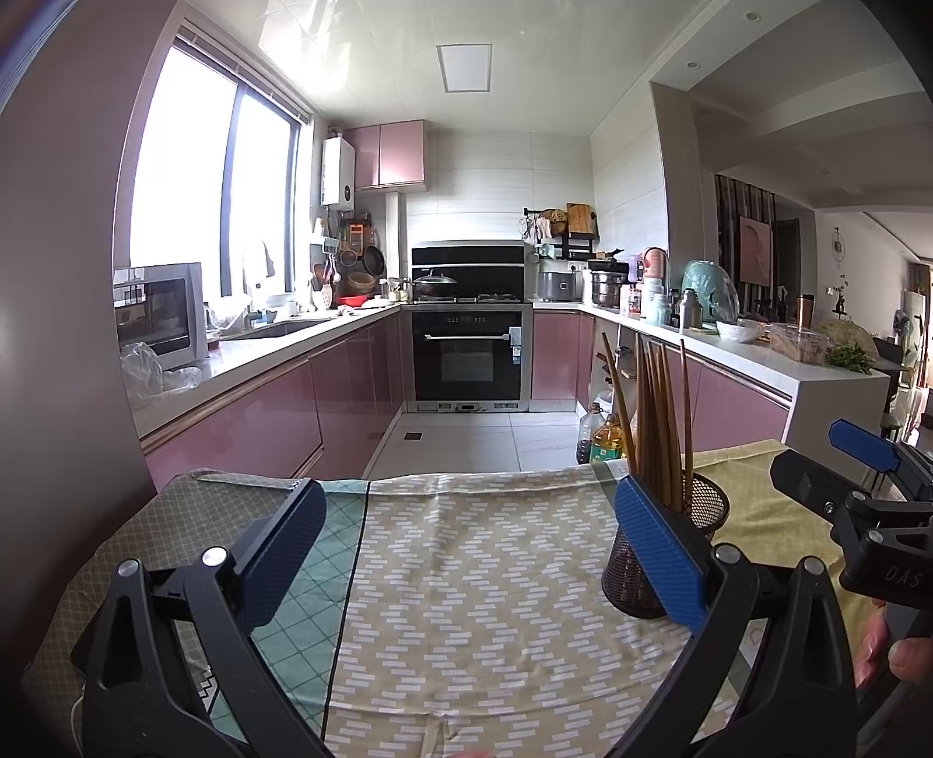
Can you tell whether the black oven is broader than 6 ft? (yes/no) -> No.
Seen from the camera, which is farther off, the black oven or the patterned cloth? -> The black oven.
